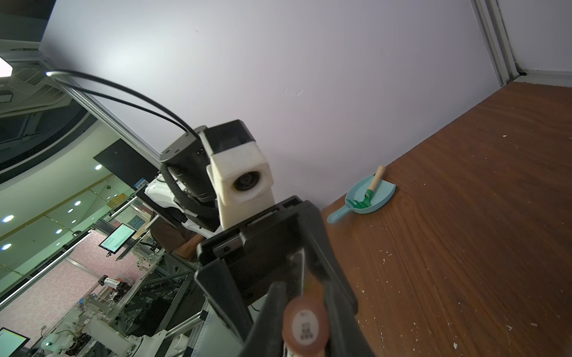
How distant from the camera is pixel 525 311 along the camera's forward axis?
0.831 ft

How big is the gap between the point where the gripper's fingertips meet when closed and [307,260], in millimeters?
88

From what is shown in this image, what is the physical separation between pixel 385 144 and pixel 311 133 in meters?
0.241

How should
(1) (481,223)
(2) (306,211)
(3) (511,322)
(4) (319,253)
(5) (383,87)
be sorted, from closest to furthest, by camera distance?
(4) (319,253) < (2) (306,211) < (3) (511,322) < (1) (481,223) < (5) (383,87)

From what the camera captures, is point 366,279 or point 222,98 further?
point 222,98

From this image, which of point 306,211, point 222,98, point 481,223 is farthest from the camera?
point 222,98

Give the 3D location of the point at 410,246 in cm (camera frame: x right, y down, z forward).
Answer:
(24.3, 13.4, 42.4)

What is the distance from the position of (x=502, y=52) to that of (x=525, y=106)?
15.4 cm

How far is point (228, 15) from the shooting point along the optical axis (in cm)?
52.7

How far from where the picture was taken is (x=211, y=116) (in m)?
0.652

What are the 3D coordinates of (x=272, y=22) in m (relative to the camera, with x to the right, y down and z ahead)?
(-0.061, -0.387, 0.527)

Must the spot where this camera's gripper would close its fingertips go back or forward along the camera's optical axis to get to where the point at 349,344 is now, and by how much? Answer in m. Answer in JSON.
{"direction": "back", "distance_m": 0.036}

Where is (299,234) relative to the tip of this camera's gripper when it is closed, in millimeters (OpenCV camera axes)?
(3, -3, 88)

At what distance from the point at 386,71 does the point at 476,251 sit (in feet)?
1.498

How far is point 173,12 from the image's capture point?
0.529 m

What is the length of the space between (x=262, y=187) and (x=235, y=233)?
2.38 inches

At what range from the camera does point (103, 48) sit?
577mm

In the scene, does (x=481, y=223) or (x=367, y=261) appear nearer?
(x=481, y=223)

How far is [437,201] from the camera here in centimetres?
45.1

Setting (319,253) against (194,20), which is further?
(194,20)

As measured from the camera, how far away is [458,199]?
420 mm

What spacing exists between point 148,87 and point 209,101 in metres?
0.190

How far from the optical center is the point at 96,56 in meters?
0.587

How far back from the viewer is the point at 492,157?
1.419 ft

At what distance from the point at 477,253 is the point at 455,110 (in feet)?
1.427

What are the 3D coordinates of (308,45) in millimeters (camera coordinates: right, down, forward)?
(37, -340, 546)

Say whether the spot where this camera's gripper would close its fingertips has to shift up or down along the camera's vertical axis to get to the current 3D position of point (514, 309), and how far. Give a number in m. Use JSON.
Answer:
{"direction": "down", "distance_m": 0.111}
